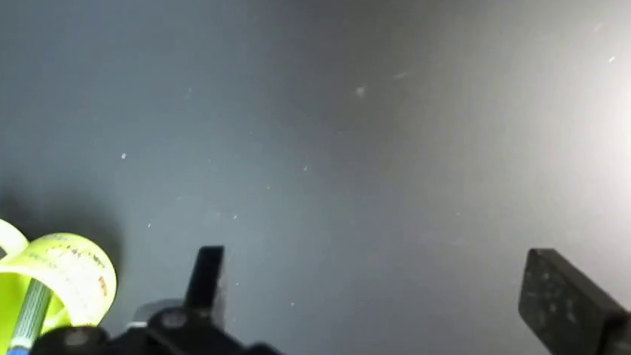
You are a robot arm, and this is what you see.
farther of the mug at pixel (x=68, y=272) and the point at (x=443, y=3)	the point at (x=443, y=3)
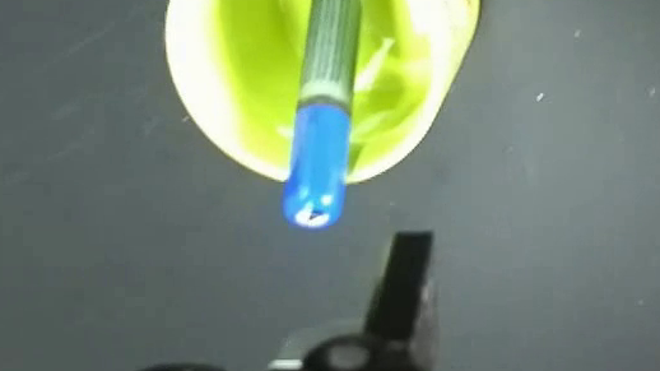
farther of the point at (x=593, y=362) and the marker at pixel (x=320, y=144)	the point at (x=593, y=362)
